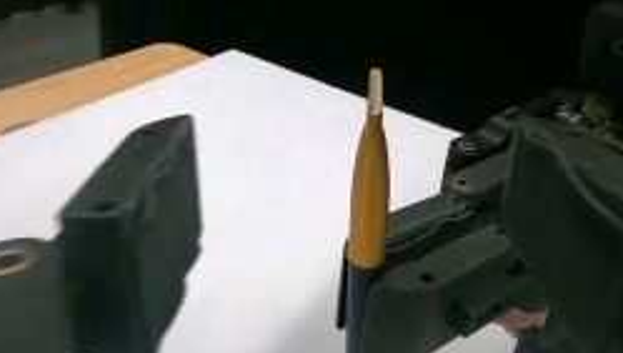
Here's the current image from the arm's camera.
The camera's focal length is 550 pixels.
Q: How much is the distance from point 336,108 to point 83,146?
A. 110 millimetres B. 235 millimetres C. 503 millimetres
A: B.
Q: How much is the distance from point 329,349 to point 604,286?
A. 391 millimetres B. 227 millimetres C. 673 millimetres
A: B.
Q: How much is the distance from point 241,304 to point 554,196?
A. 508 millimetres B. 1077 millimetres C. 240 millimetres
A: C.
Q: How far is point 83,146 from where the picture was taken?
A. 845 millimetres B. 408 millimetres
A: B.
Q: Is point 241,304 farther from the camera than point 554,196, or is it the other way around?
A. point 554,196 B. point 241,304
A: B.
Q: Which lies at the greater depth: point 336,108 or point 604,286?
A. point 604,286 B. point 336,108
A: B.
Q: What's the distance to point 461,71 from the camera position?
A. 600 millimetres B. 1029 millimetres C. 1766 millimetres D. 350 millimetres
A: B.
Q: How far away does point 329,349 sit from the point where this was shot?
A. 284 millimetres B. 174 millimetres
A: A.
